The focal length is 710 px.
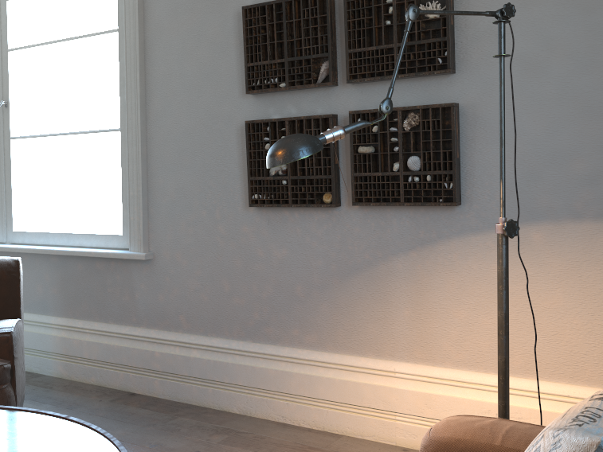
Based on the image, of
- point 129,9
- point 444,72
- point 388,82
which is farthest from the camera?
point 129,9

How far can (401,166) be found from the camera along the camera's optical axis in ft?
9.77

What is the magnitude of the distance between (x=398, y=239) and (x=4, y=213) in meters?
2.72

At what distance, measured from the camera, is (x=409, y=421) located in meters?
3.06

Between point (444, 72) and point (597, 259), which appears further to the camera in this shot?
point (444, 72)

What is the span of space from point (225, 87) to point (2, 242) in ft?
6.72

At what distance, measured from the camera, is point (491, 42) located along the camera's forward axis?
283cm

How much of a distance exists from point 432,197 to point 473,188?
0.16m

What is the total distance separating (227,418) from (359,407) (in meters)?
0.68

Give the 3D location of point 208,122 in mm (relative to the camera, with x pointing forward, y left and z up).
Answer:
(3558, 474, 524)

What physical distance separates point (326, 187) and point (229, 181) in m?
0.57

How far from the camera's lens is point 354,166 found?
3.09 m

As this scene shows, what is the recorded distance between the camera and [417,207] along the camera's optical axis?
9.91 feet

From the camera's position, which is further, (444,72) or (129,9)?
(129,9)

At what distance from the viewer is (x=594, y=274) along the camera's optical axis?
8.83 ft

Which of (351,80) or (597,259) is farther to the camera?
(351,80)

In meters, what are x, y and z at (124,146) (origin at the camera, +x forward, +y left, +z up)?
(3.91, 0.99, 0.44)

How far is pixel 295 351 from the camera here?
11.0 feet

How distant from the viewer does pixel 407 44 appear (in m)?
2.93

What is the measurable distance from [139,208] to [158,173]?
0.72 feet

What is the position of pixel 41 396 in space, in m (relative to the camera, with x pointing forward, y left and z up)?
(3.79, 1.41, -0.93)

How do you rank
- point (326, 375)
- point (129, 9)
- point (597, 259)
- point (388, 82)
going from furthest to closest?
point (129, 9)
point (326, 375)
point (388, 82)
point (597, 259)

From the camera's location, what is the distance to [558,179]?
8.97 ft
